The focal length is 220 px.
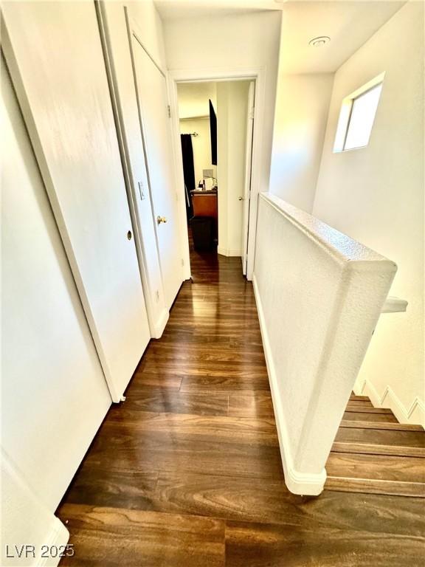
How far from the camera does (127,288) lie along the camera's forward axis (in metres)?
1.42

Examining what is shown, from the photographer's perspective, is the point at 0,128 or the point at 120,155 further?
the point at 120,155

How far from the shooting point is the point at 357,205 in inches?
92.8

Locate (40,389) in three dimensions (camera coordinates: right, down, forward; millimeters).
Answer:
(-647, 397, 817)

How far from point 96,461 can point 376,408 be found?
6.37ft

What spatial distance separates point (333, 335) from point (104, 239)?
1.14 metres

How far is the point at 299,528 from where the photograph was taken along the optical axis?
86cm

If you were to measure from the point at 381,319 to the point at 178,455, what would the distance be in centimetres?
182

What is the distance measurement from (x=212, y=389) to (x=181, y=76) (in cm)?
271

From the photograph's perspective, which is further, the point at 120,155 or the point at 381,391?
the point at 381,391

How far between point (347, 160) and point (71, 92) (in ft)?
9.61

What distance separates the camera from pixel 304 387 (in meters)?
0.83

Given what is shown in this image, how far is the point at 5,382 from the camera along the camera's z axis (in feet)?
2.25

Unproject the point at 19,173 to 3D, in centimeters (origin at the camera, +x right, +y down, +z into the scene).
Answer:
(-65, -37, 74)

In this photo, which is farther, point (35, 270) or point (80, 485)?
point (80, 485)

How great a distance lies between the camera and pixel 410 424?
1419mm

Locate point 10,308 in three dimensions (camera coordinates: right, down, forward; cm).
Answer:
(-66, 8, 71)

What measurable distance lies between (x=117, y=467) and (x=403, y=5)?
377 centimetres

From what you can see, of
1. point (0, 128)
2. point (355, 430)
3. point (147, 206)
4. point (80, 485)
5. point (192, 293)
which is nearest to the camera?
point (0, 128)

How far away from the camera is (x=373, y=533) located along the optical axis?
832mm

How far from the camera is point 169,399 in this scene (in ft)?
4.53

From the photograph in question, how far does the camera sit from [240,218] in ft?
11.3

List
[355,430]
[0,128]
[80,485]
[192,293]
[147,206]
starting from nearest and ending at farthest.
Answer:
[0,128]
[80,485]
[355,430]
[147,206]
[192,293]
